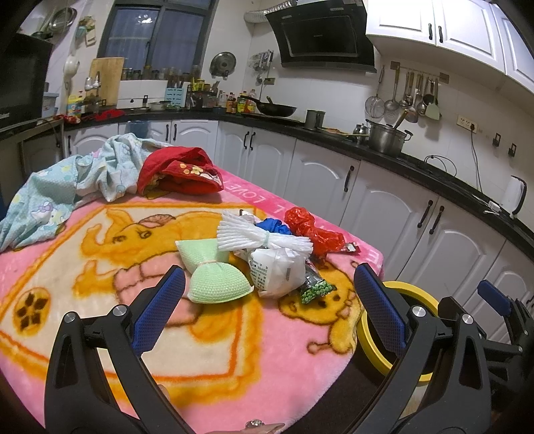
Relative to the red cloth at 180,174, is the camera's pointing error a rightward one?
yes
Drag the red cloth at 180,174 horizontally toward the nearest side edge of the frame. Which of its sides is at the back, right or left?
right
